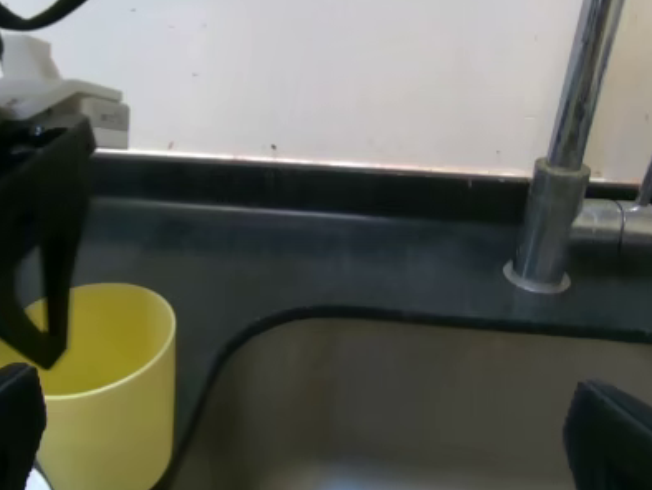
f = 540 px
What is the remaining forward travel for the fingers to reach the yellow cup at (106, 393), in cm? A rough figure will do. 7 cm
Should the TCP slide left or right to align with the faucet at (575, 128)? Right
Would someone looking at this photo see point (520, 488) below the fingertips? Yes
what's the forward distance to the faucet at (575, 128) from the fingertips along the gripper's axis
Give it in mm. 281 mm
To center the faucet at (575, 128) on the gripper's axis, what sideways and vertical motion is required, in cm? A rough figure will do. Right by 17 cm, then down by 5 cm
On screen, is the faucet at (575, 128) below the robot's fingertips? No
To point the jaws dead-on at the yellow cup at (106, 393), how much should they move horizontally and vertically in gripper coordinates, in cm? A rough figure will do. Left by 8 cm, then down by 8 cm
